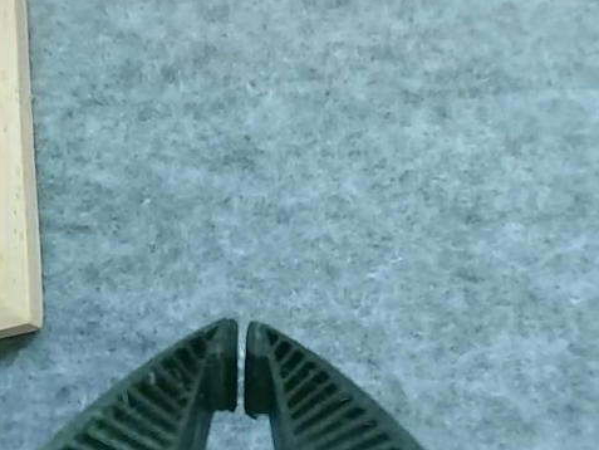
The depth at the spot at (470, 81) is eighteen centimetres.
From the viewpoint of this photo, the spot at (265, 386) is eleven centimetres away.
Measured from the camera, the spot at (87, 230) is seventeen centimetres away.
Taking depth into account, the spot at (87, 230) and the spot at (470, 81) are thirteen centimetres apart.
Measured from the camera, the spot at (587, 42) is eighteen centimetres away.
